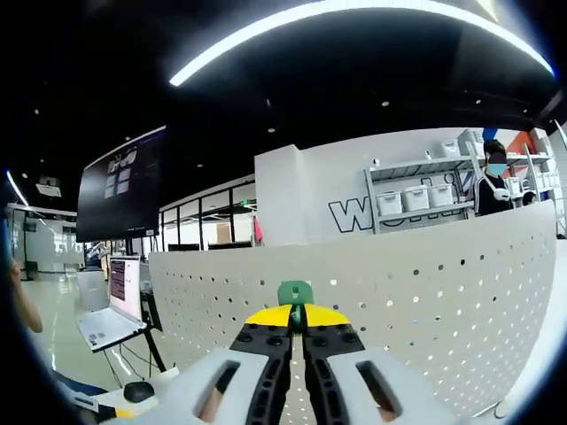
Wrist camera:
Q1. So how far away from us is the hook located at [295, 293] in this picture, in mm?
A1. 126 millimeters

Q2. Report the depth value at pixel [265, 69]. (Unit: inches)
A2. 62.4 inches

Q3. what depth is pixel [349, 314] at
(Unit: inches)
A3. 6.1 inches

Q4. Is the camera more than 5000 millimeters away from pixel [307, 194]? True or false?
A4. False

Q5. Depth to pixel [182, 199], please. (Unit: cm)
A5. 455.8 centimeters

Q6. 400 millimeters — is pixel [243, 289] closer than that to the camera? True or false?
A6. True

